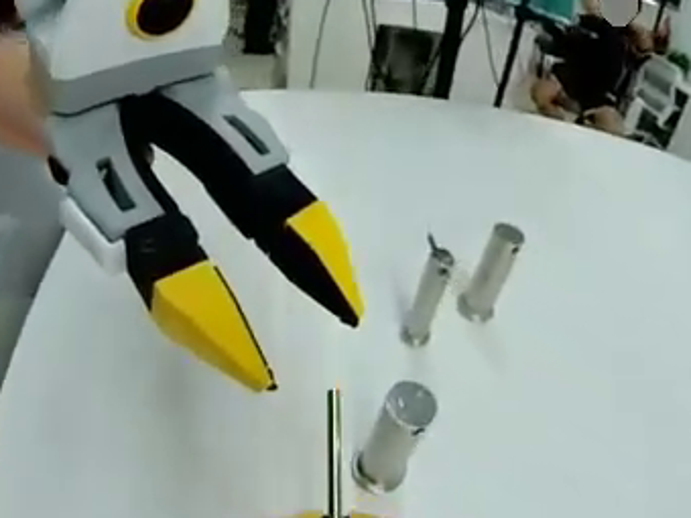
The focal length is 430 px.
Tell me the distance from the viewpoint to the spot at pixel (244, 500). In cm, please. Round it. 16 centimetres
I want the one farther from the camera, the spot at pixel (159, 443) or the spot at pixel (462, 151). the spot at pixel (462, 151)
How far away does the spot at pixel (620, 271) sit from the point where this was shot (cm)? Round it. 33 centimetres
